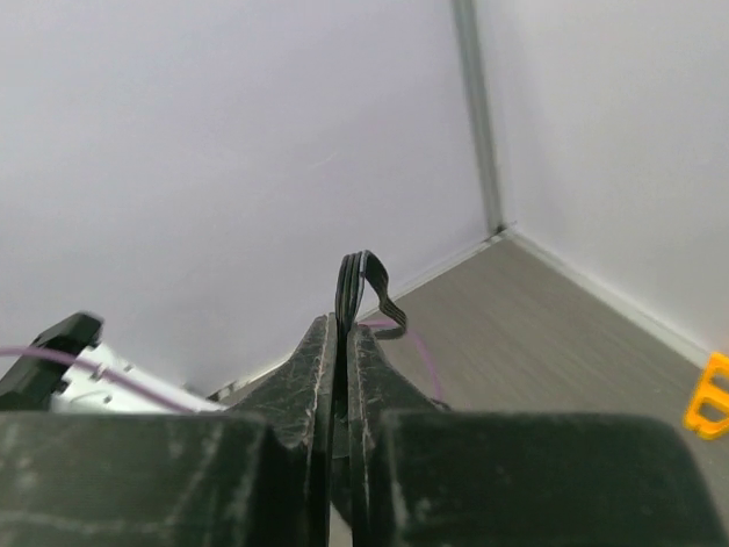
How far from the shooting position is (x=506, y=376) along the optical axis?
797mm

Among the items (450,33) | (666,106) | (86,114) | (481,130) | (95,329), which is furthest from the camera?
(481,130)

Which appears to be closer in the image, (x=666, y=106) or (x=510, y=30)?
(x=666, y=106)

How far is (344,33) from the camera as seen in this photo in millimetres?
775

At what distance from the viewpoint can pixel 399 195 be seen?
970 mm

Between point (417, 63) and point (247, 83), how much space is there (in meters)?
0.29

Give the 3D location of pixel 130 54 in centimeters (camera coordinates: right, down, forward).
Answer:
(-31.8, -29.8, 66.9)

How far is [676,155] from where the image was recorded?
2.059ft

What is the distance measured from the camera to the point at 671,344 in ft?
2.50

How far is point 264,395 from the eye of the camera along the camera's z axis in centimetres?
9.0

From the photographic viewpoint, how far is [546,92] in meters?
0.78

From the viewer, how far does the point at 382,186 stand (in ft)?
3.10

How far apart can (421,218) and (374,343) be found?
0.92 m

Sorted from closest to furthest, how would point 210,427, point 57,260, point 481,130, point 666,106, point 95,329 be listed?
point 210,427
point 95,329
point 666,106
point 57,260
point 481,130

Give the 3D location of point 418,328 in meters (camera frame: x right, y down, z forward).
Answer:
(0.099, 0.100, 0.928)

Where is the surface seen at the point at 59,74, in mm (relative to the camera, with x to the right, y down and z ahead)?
(-401, -261, 645)

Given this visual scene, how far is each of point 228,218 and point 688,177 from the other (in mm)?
670

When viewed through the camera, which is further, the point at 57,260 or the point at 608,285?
the point at 608,285

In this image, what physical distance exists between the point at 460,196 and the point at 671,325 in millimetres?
447

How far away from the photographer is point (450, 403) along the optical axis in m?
0.79

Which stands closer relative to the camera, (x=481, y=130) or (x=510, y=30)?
(x=510, y=30)

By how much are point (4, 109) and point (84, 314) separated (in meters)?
0.37

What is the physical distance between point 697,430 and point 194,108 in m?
0.82
